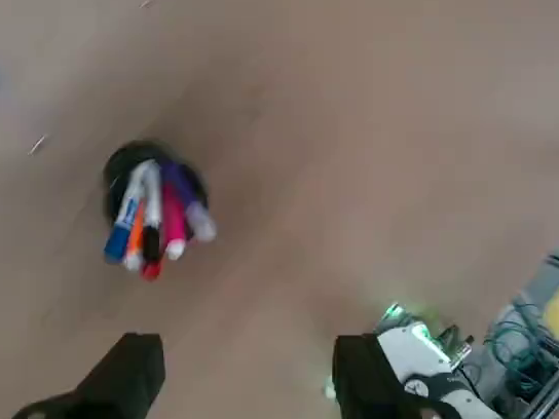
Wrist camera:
Please tell me the depth of the purple marker at column 185, row 196 as seen from the camera.
=> 369 millimeters
Check: the pen holder at column 128, row 162 nearer than 600 millimeters to camera?
=> yes
Estimate depth: pixel column 137, row 9.
=> 382 millimeters
Find the distance between pixel column 4, row 391 and the camera.
=> 441 millimeters
Checking: how far is pixel column 432, row 298 from my camera right now?
=> 712 millimeters
Pixel column 556, row 17 is how far from the camera?
=> 626 millimeters
